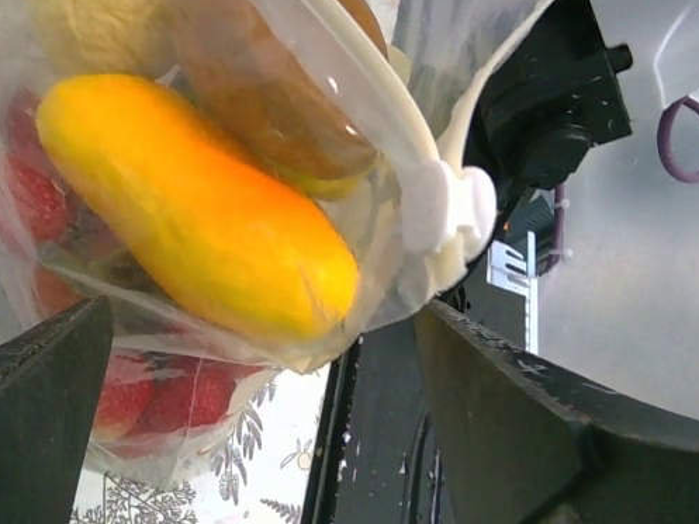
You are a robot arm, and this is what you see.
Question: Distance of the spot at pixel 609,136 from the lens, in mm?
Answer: The spot at pixel 609,136 is at a depth of 332 mm.

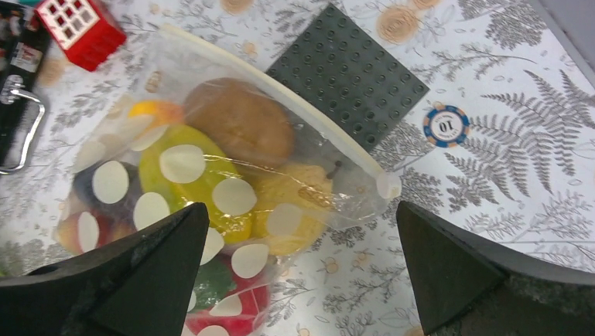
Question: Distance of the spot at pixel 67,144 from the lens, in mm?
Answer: The spot at pixel 67,144 is at a depth of 407 mm.

